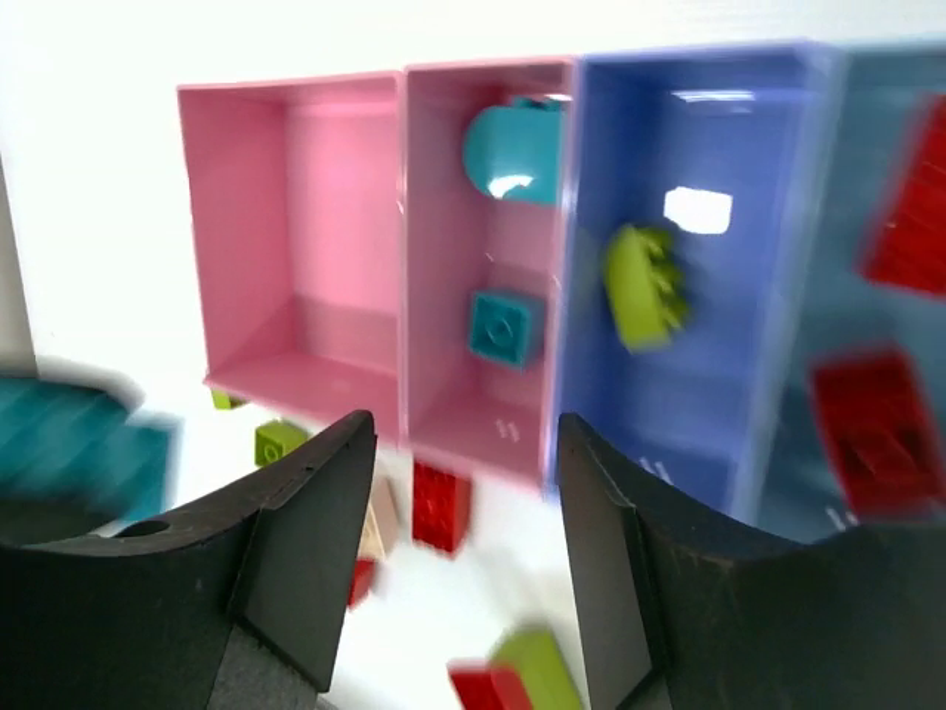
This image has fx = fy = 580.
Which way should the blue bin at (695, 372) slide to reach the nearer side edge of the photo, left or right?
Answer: right
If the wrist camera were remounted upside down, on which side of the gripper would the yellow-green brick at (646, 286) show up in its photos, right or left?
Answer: left
